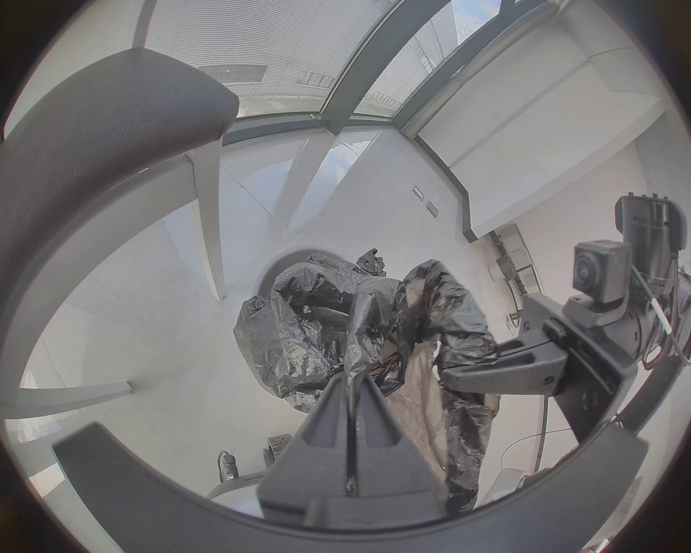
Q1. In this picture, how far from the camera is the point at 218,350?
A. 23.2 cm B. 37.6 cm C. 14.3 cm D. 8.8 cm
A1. B

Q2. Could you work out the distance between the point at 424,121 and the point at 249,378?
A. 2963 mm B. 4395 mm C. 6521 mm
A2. A

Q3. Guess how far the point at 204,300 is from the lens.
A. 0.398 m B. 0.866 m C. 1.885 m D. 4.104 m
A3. A

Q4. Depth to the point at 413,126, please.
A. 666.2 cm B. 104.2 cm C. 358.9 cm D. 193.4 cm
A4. D

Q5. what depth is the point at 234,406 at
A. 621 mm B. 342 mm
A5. B

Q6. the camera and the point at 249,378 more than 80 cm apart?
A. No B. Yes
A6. A

